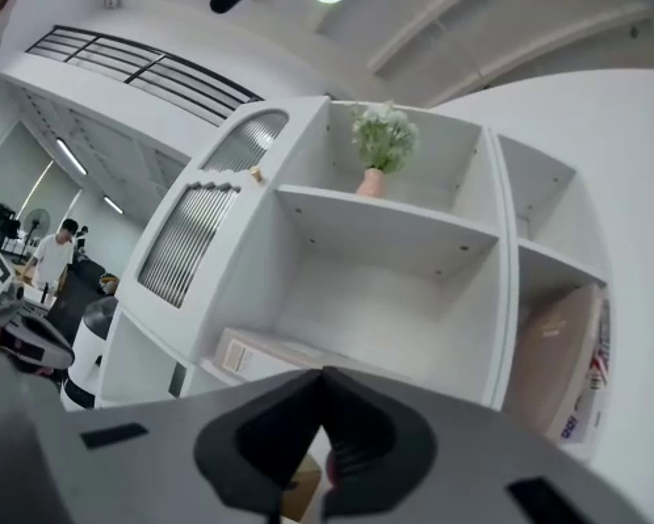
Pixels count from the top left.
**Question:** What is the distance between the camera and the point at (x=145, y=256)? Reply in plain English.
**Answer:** From where the picture was taken, the point at (x=145, y=256) is about 33.6 cm away.

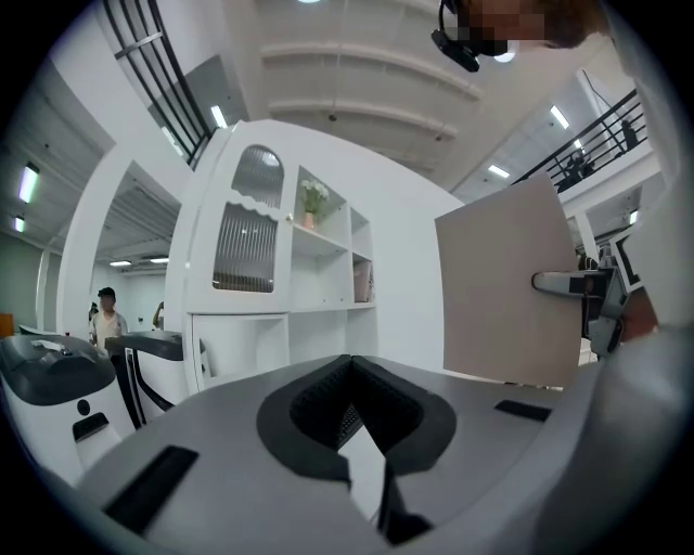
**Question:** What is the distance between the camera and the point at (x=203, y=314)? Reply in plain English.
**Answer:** From where the picture was taken, the point at (x=203, y=314) is about 31.3 cm away.

